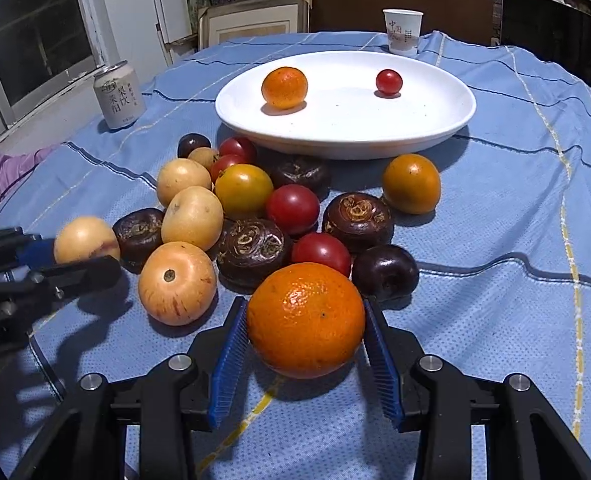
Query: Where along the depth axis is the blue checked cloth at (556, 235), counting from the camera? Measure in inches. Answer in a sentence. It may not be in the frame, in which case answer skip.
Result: That's 6.2 inches.
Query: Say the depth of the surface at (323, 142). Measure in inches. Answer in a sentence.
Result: The camera is 7.7 inches from the surface at (323, 142).
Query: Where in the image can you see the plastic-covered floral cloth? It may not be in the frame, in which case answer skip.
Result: skip
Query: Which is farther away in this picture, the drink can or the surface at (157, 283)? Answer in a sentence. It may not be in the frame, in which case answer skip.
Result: The farther one is the drink can.
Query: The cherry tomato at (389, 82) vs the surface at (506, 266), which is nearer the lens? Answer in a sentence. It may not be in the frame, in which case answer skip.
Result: The surface at (506, 266) is nearer.
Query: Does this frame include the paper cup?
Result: yes
